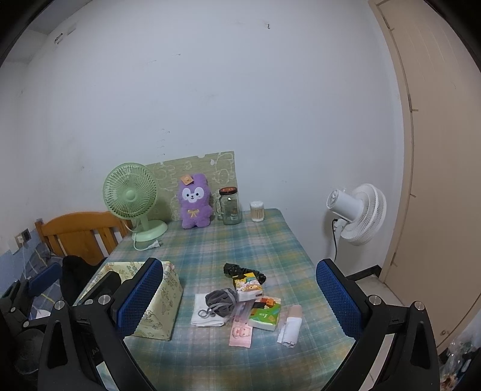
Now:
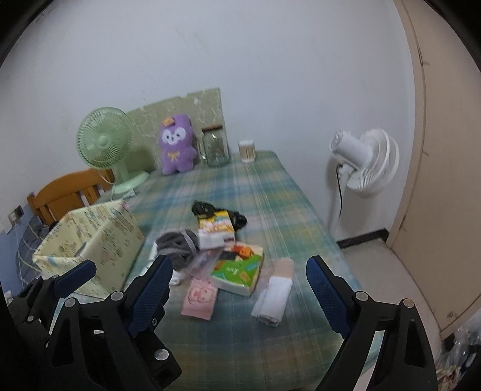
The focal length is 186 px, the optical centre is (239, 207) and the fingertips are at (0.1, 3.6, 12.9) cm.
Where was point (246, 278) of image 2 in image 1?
[273, 319]
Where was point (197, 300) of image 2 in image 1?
[239, 335]
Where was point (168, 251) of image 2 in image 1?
[219, 305]
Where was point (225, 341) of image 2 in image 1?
[261, 360]
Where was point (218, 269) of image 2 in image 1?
[253, 314]
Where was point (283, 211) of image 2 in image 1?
[291, 269]
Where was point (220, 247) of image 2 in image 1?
[252, 300]
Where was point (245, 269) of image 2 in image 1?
[272, 314]
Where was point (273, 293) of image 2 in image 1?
[290, 327]
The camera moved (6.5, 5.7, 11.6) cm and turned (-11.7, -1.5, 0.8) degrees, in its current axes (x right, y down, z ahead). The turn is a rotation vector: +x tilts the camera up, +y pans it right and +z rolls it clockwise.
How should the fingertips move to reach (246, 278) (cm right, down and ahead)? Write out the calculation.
Same point in image 1: (273, 319)
Lens distortion: too large to triangulate
Estimated depth ≈ 21.3 cm
Right of the camera ≈ 0.9 cm
Down from the camera ≈ 8.6 cm
Offset = (right, down, depth) - fingertips = (0.9, 8.6, 21.3) - (0.1, 3.6, 12.9) = (0.8, 5.0, 8.4) cm
Would the fingertips close on that exact spot? no
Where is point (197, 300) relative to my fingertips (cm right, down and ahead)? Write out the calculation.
Same point in image 1: (239, 335)
Lens distortion: too large to triangulate
Estimated depth ≈ 21.1 cm
Right of the camera ≈ -5.3 cm
Down from the camera ≈ 11.9 cm
Offset = (right, down, depth) - fingertips = (-5.3, 11.9, 21.1) - (0.1, 3.6, 12.9) = (-5.4, 8.3, 8.2) cm
Would the fingertips close on that exact spot? no
